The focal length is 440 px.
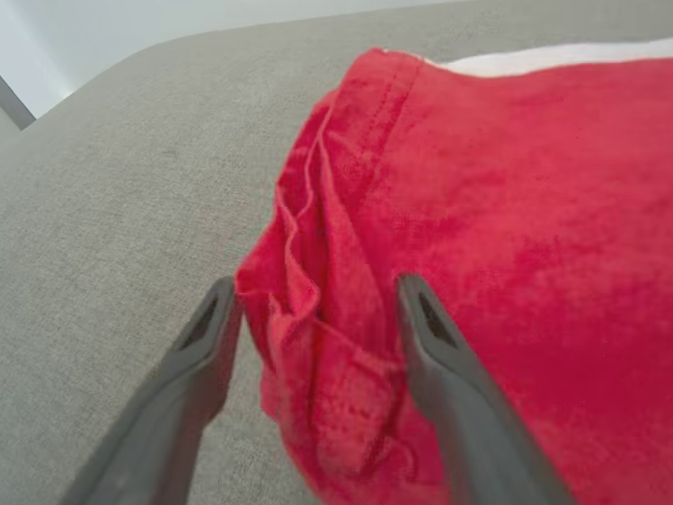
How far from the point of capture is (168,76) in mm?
397

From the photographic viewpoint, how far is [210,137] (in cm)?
27.7

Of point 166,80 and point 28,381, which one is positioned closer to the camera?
point 28,381

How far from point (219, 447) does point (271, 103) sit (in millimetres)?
211

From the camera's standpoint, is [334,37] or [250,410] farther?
[334,37]

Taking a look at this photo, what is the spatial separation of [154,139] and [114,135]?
5.4cm

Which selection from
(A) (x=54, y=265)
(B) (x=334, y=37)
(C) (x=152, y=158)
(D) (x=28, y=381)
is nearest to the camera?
(D) (x=28, y=381)

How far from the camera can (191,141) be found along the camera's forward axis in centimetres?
28.1

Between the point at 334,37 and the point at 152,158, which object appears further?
the point at 334,37

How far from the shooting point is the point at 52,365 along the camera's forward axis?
0.659 ft

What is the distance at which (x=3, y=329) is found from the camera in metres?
0.229

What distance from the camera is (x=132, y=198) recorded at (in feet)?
0.850

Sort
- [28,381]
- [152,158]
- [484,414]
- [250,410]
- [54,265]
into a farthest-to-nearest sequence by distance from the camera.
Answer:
[152,158] → [54,265] → [28,381] → [250,410] → [484,414]

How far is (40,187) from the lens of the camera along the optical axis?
0.315 m

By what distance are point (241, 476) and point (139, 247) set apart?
133 mm

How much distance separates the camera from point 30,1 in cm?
87.5

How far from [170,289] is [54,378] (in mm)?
64

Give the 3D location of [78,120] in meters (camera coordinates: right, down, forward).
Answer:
(-0.234, -0.120, 0.392)

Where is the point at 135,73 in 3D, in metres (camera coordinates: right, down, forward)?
(-0.209, -0.187, 0.449)

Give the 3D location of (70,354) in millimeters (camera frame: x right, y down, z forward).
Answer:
(-122, 47, 200)

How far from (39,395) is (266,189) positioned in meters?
0.139

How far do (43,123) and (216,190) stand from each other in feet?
1.042

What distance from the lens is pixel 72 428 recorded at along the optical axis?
6.96 inches
